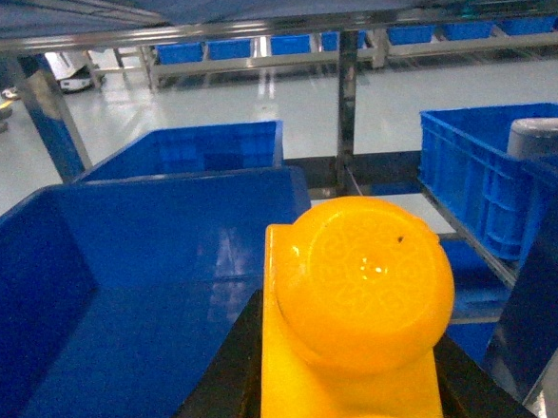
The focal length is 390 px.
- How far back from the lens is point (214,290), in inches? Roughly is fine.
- Maybe 22 inches.
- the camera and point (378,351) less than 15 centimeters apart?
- Yes.
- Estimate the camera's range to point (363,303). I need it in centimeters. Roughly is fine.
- Approximately 6 centimeters.
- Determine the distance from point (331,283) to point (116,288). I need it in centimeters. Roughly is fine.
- About 59 centimeters apart.
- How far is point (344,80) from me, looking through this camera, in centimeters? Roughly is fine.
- Point (344,80) sits about 86 centimeters away.
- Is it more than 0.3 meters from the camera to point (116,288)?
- Yes.
